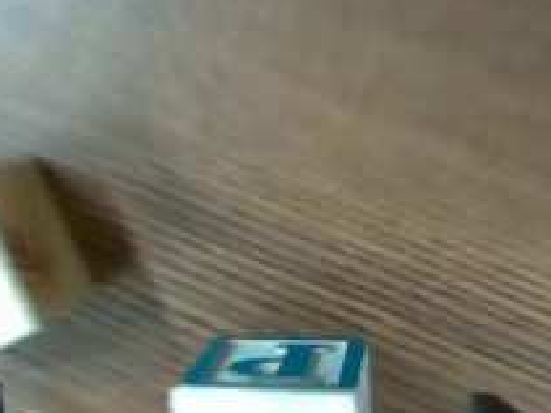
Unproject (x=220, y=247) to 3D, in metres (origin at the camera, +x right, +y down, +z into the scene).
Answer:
(-0.011, 0.007, 0.164)

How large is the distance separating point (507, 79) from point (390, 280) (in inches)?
1.65

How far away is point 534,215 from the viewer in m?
0.153

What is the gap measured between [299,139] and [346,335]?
37mm

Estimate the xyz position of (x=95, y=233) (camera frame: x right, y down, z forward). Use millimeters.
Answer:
(-36, 5, 168)

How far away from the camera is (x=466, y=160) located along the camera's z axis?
0.154 meters

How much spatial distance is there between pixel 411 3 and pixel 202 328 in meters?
0.073

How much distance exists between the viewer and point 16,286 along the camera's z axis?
0.461ft

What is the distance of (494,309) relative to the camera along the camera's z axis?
0.515 ft

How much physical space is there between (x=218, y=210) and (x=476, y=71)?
0.054 meters

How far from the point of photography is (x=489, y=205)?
0.154 m

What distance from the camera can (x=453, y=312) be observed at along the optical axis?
15.8 cm

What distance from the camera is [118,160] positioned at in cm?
16.5

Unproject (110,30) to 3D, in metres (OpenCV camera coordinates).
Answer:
(-0.032, -0.034, 0.162)

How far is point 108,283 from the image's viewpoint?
0.169 meters

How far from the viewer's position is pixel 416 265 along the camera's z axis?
158mm

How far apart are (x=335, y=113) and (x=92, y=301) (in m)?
0.061

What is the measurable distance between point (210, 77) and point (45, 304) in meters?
0.051
